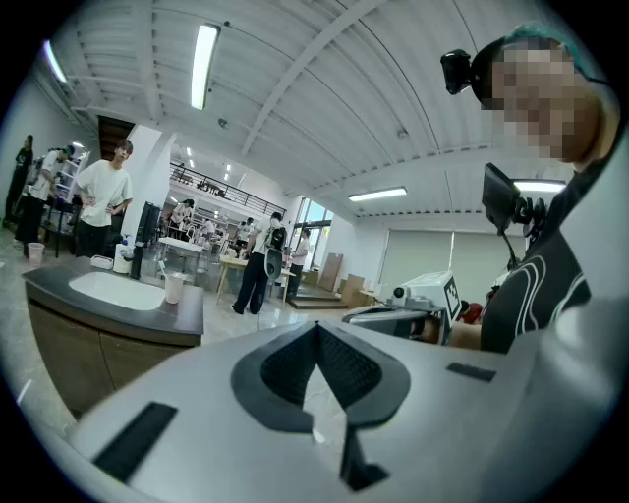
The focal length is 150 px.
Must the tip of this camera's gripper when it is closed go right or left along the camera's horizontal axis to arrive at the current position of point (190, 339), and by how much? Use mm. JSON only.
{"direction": "left", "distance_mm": 401}

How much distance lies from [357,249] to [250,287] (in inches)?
127.27

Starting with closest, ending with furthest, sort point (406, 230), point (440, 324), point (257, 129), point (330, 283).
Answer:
point (440, 324) < point (257, 129) < point (406, 230) < point (330, 283)

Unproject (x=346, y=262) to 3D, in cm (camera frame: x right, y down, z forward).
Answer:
(96.0, 37.7, 446.4)

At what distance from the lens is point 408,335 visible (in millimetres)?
148

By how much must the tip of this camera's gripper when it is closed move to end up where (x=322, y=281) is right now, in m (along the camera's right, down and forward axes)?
(0.247, 0.965, 4.680)

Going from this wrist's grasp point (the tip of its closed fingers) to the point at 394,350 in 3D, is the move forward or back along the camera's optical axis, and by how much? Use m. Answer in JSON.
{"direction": "back", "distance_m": 0.054}

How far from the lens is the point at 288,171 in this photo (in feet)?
9.618

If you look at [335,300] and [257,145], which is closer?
[257,145]

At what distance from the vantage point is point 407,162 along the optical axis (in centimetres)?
177.5

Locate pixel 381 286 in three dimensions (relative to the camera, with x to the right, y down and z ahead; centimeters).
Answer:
(138.0, 74.4, 286.9)

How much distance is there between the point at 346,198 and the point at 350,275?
2.171m

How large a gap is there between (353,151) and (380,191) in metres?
0.776

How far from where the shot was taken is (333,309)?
3.455m

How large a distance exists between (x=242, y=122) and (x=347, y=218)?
3486 mm

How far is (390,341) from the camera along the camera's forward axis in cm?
6.6

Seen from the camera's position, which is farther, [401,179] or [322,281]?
[322,281]

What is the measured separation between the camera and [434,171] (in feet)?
5.711

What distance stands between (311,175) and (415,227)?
8.957 ft

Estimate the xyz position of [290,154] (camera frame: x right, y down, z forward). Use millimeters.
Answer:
(-440, -1717, 2364)

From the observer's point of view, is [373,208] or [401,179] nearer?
[401,179]

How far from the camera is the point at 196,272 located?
1.992 m

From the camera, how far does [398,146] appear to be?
5.206 feet

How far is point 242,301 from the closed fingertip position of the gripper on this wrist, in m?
2.215

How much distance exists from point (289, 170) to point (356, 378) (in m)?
3.378

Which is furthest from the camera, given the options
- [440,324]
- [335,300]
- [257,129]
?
[335,300]

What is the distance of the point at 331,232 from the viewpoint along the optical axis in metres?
5.145
